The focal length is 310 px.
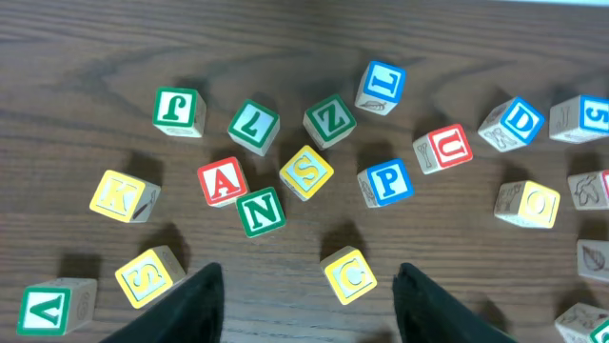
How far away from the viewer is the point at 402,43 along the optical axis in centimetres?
28.9

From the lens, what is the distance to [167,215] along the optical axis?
0.811 feet

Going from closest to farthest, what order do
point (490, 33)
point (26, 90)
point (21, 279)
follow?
point (21, 279)
point (26, 90)
point (490, 33)

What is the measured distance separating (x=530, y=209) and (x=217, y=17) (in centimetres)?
30.9

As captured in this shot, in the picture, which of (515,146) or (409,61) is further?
(409,61)

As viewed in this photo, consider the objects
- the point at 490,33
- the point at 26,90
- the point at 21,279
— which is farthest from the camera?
the point at 490,33

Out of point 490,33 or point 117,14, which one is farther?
point 490,33

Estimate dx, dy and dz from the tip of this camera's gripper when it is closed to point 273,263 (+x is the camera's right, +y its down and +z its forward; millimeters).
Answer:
(-26, 40, 153)

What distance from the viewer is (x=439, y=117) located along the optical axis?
0.280m

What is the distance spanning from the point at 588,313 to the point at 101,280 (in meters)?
0.386

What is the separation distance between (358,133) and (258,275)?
145 millimetres

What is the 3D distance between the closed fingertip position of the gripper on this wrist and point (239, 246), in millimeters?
164

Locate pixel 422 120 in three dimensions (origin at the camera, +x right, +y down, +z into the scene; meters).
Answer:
(0.104, -0.046, 0.278)

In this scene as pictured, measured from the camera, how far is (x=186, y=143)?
0.843 ft

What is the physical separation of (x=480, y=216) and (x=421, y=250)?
0.062 metres

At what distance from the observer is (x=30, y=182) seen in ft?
0.797

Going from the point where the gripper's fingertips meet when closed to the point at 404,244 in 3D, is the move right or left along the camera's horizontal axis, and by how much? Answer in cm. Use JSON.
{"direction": "right", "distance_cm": 8.3}

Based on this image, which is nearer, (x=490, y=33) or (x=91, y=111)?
(x=91, y=111)

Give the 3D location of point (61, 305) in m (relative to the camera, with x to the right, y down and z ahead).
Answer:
(-0.163, 0.089, 0.203)

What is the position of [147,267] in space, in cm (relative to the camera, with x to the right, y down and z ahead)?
(-10.9, 6.6, 21.1)

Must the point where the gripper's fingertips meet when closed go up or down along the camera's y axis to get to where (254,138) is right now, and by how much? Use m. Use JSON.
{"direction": "up", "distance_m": 0.058}

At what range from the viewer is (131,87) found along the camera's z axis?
0.857 feet

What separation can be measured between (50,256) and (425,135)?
0.308 meters

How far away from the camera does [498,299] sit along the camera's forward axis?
10.18 inches

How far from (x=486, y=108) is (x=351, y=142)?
133 millimetres

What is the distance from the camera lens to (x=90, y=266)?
0.776 ft

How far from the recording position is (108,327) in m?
0.231
